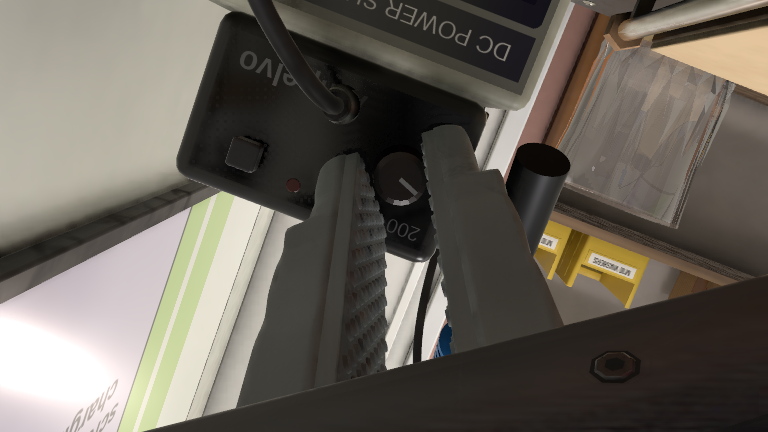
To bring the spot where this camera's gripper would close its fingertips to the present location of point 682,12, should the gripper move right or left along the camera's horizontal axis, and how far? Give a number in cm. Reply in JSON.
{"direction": "right", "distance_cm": 9.0}

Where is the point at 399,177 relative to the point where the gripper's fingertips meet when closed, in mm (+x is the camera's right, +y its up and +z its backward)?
(-1, 1, 6)

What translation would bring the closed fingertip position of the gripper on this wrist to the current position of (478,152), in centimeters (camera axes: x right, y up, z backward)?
(13.9, 8.8, -87.0)

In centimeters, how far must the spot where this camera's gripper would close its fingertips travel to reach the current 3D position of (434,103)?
2.4

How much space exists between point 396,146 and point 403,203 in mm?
18

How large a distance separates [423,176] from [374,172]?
0.013 m

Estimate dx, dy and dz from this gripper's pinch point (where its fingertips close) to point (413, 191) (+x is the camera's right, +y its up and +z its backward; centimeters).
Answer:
(0.3, -0.3, 0.6)

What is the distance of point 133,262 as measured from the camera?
41.3 cm

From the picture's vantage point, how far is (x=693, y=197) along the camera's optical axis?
1.755 m

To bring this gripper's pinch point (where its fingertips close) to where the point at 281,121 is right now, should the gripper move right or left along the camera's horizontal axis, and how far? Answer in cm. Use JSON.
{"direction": "left", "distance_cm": 3.4}

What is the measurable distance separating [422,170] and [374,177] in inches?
0.50

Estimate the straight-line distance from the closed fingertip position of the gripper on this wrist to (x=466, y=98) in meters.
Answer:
0.031

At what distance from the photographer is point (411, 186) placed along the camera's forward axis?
179 mm

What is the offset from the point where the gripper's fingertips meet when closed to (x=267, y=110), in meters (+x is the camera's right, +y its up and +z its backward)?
(-0.037, 0.020, -0.007)

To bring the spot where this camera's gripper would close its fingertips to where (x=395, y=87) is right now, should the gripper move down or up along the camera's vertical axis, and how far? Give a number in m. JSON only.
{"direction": "up", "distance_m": 0.026}

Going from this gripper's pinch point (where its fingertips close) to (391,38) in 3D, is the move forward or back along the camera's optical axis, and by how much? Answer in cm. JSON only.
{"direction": "back", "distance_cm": 2.4}

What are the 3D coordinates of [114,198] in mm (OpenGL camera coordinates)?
(-148, 10, -379)

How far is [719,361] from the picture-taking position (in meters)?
0.063

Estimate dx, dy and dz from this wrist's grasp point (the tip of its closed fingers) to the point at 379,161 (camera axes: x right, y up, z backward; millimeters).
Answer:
(-6, 5, 5)

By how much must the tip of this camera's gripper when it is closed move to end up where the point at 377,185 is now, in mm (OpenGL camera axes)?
(-7, -1, 5)
